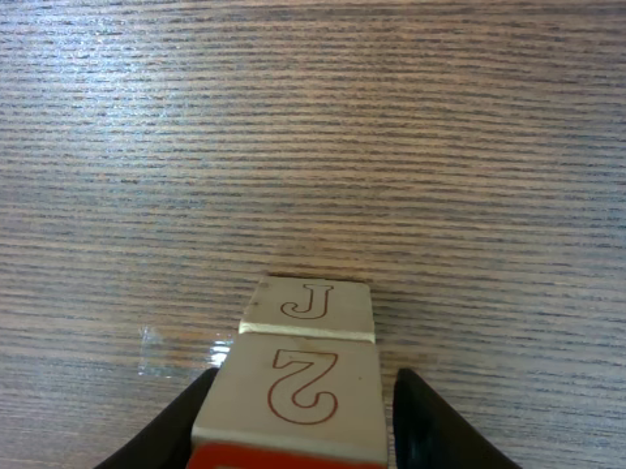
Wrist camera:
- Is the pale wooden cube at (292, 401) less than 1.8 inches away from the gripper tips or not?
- Yes.
